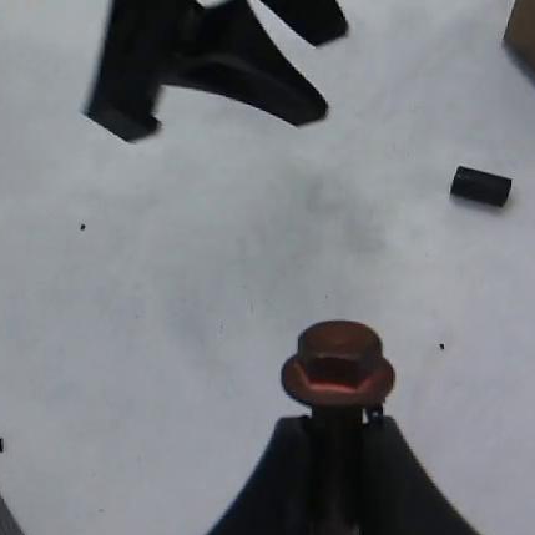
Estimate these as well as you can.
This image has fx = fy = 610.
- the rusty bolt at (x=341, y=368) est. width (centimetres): 1.8
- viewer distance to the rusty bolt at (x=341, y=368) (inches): 3.9
